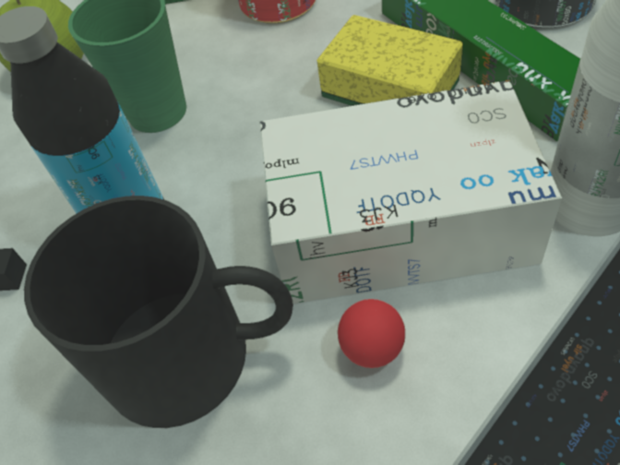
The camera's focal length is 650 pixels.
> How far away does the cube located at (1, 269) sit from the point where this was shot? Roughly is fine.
~44 cm.
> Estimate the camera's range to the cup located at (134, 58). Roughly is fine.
~46 cm.
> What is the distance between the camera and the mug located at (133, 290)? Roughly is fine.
~41 cm.
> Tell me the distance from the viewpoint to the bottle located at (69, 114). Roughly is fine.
~36 cm.
